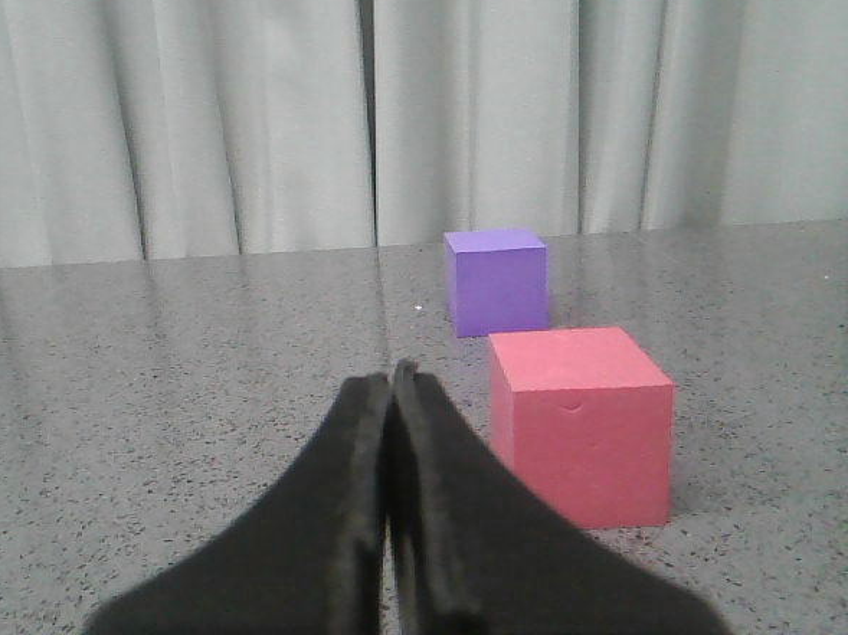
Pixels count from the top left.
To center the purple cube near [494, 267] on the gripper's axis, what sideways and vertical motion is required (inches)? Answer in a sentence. It's 2.9 in right and 3.7 in down in the gripper's frame.
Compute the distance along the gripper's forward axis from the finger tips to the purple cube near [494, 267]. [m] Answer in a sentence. The axial distance from the jaws to the purple cube near [494, 267] is 0.336 m.
